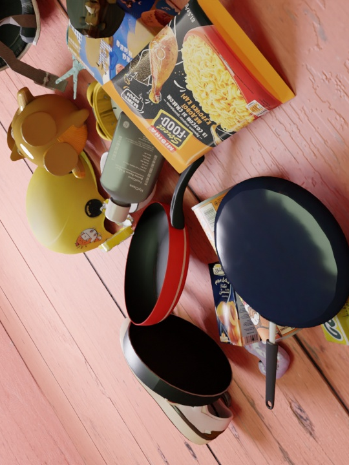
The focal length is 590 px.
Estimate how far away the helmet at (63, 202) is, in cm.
125.9
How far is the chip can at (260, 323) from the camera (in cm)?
82.9
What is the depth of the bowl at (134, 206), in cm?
101.4
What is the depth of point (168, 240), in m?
0.917
